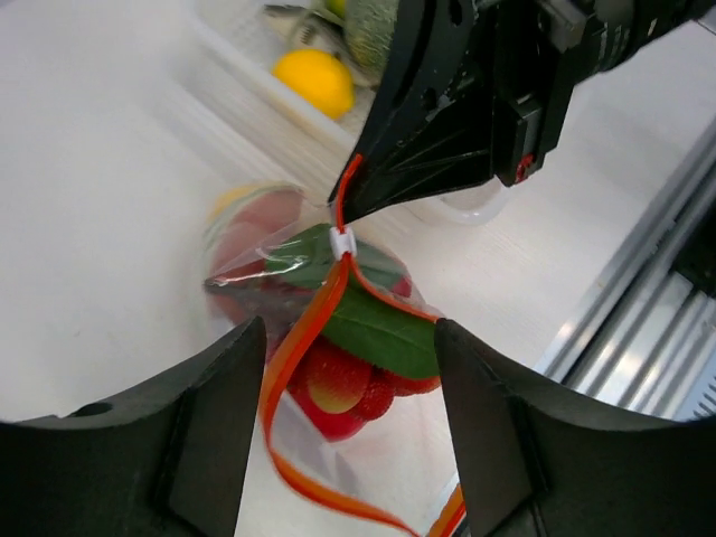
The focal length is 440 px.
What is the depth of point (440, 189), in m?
0.220
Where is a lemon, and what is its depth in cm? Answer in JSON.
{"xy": [311, 73], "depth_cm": 42.0}
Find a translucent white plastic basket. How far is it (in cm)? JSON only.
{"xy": [229, 28], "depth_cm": 44.8}
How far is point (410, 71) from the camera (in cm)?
17.6
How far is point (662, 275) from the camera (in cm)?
46.2
